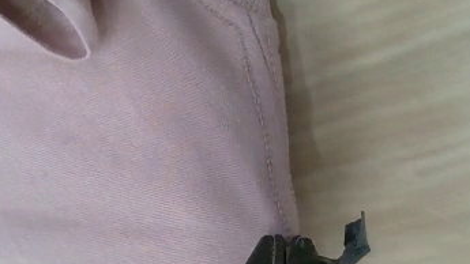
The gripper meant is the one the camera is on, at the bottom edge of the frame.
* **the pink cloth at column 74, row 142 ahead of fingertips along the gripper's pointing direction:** 1.2 inches
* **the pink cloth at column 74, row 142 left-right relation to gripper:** left
